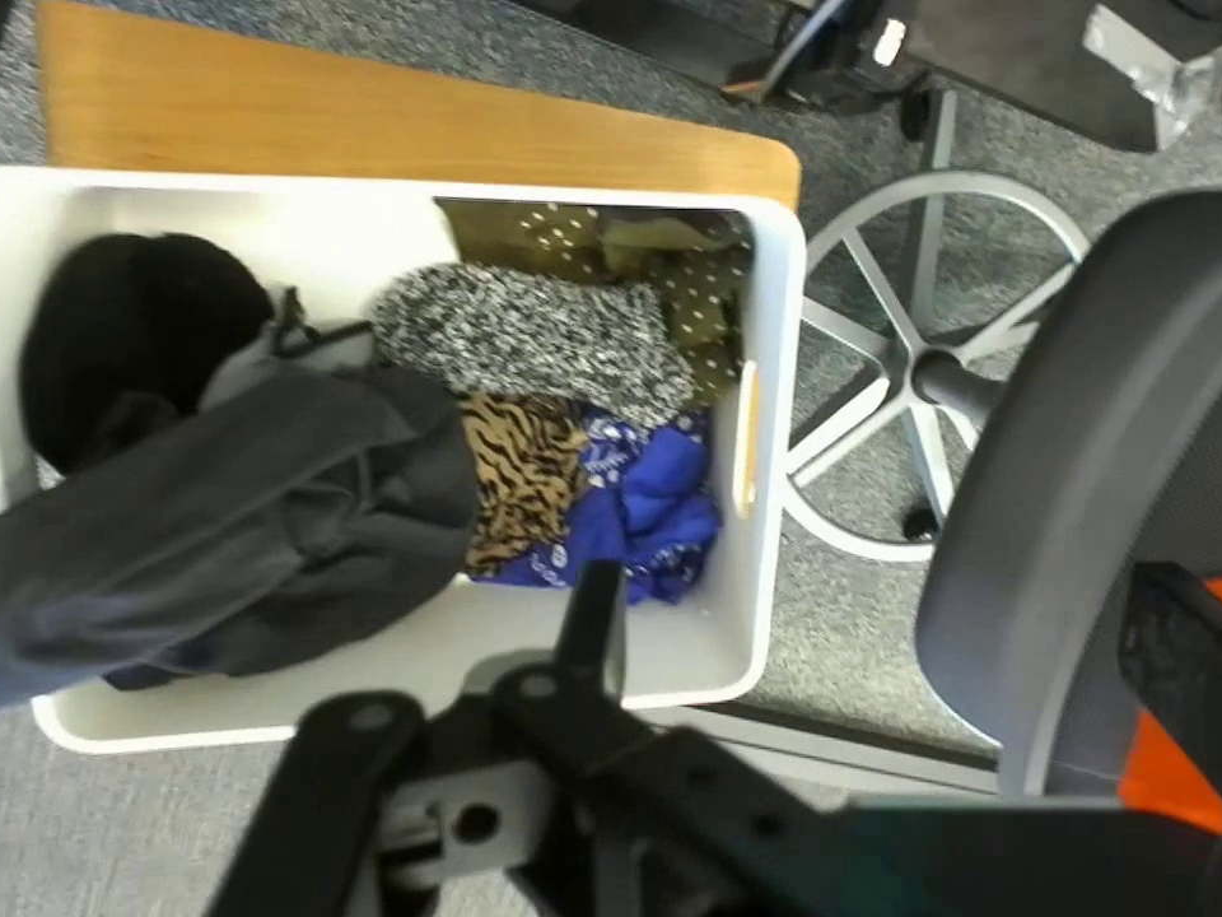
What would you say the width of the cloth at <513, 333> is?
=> 75 millimetres
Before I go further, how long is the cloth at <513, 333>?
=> 194 millimetres
